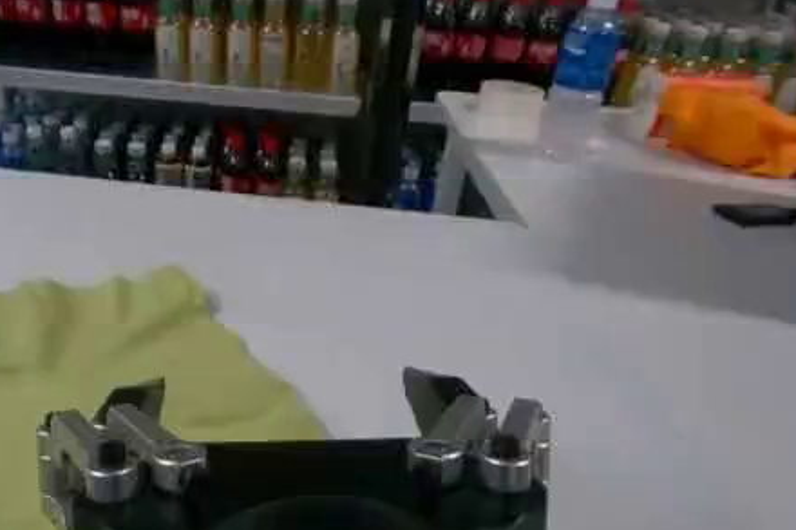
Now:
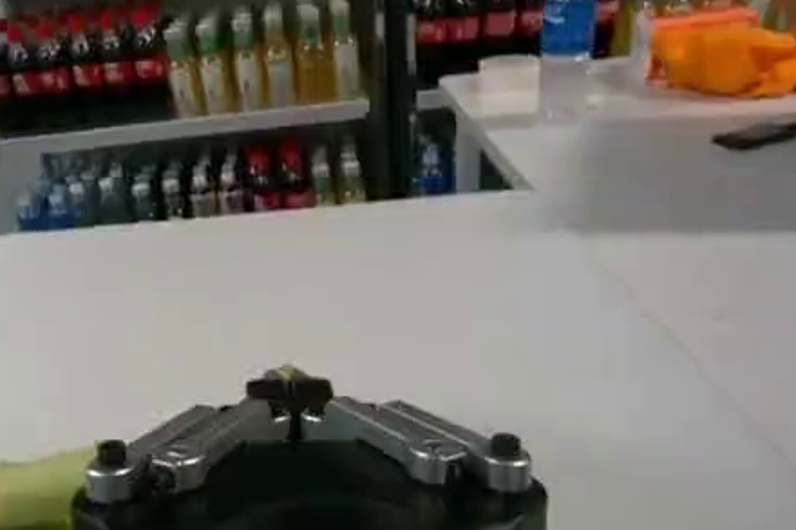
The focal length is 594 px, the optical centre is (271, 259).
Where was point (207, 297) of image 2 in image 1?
[143, 278]
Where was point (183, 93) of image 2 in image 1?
[168, 52]
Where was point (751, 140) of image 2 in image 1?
[751, 218]
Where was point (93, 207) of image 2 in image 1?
[49, 154]
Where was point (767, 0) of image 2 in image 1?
[771, 81]
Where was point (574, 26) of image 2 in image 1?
[593, 61]
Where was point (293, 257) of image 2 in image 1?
[252, 250]
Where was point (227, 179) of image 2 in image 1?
[197, 153]
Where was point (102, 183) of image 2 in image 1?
[63, 131]
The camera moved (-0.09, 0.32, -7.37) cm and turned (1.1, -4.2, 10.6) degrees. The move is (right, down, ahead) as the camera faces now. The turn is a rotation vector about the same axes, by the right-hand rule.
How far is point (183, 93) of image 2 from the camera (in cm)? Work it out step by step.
Match in image 1: (168, 52)
Lens distortion: small
Without the rotation = (168, 52) rotated by (-1.1, 4.2, -10.6) degrees = (178, 85)
Parallax in y = 85 - 93 = -8 px, too small to triangulate
Depth by eye: about 128.7 cm
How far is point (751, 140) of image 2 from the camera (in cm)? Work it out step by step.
Match in image 1: (751, 218)
Lens distortion: too large to triangulate
Depth by eye: about 66.0 cm
